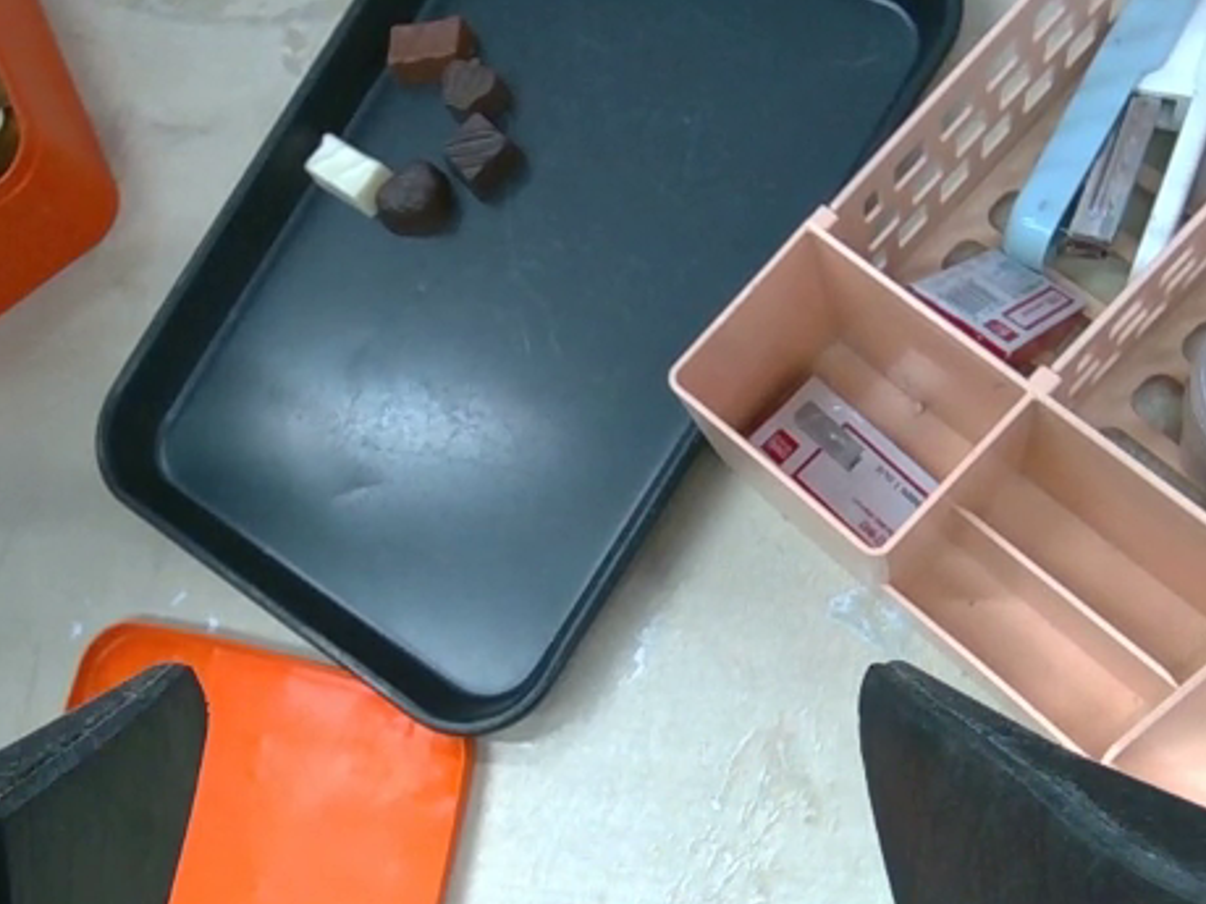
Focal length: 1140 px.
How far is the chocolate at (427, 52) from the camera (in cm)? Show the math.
Real size ≈ 3.9 cm
Endpoints: (388, 59), (476, 44)
Apparent size = sqrt((476 - 388)^2 + (59 - 44)^2) = 89 px
Distance = focal length * real size / apparent size = 1140 * 3.9 / 89 = 50.0 cm
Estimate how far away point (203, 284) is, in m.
0.495
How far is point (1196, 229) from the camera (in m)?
0.305
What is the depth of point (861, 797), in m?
0.387
